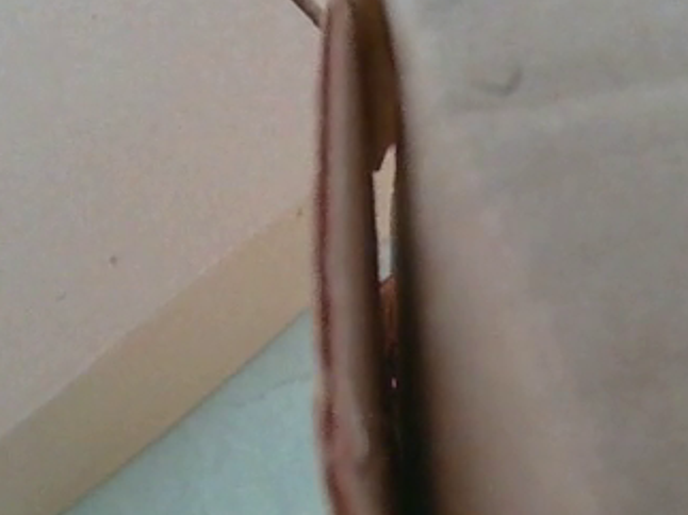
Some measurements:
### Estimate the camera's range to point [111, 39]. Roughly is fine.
140 mm

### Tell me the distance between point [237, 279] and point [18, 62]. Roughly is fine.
48 mm

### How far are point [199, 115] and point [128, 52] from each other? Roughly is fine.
16 mm

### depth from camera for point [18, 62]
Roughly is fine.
138 mm

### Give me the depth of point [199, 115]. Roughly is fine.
136 mm

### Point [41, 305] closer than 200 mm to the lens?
yes

